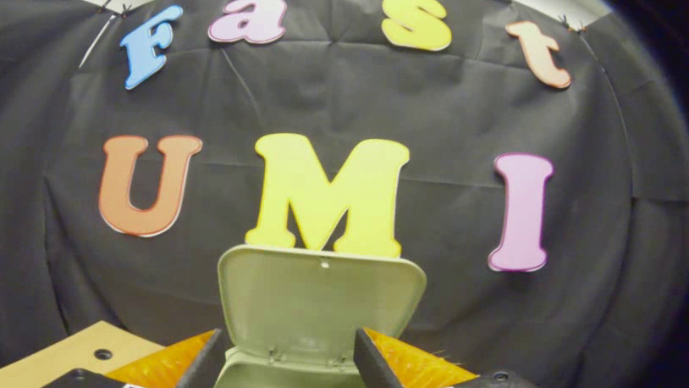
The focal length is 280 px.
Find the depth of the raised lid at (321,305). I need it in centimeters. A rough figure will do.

25 centimeters.

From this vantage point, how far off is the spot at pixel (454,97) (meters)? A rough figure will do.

0.58 meters.

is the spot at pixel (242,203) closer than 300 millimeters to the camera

Nope.

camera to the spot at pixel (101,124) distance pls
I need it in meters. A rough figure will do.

0.53 meters.

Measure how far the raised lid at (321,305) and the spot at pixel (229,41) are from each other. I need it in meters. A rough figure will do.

0.76 meters.

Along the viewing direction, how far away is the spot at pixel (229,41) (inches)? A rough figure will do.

23 inches.

